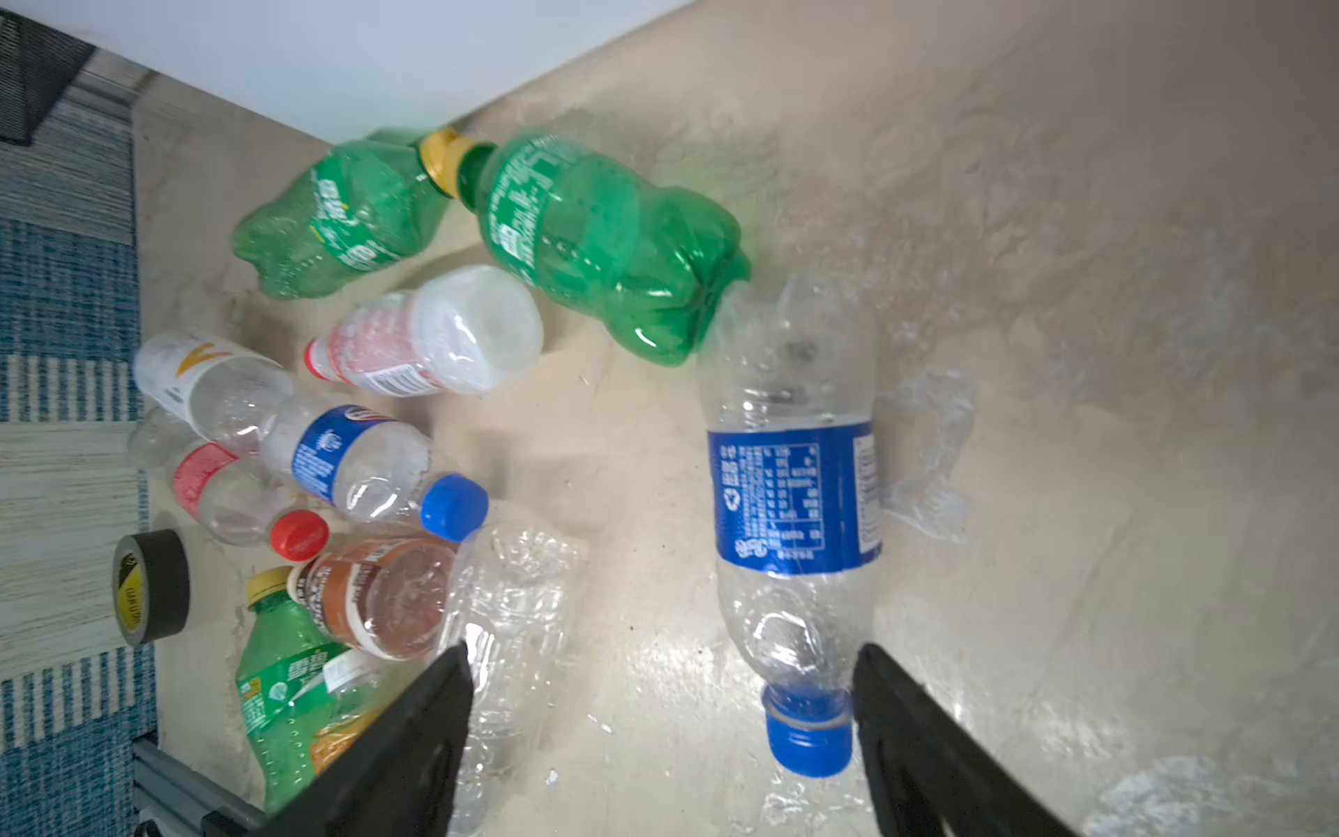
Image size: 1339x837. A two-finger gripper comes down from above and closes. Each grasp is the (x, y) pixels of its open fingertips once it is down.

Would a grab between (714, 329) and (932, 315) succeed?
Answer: No

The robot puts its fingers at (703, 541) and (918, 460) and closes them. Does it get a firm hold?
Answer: Yes

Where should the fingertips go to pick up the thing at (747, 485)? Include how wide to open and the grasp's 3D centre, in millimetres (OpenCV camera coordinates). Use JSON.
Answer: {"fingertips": [[707, 518], [921, 532]], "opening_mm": 74, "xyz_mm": [51, 37, 168]}

